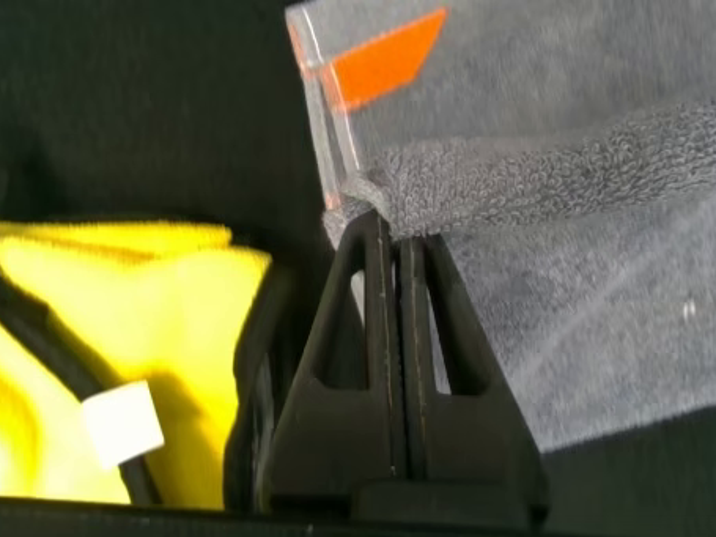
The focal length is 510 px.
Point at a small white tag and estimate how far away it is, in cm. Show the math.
Pixel: (118, 410)
Opposite edges: (112, 391), (133, 455)
Span in the image = sqrt((133 - 112)**2 + (455 - 391)**2) = 67 px
Real span ~ 2.3 cm
Depth = focal length * real span / span in the image = 510 * 2.3 / 67 = 17.5 cm
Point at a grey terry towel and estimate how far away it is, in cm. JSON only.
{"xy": [650, 230], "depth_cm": 19.0}
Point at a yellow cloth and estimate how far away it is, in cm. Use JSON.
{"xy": [147, 285], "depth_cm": 17.3}
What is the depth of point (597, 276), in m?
0.194
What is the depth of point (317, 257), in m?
0.201
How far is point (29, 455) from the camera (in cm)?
17.3
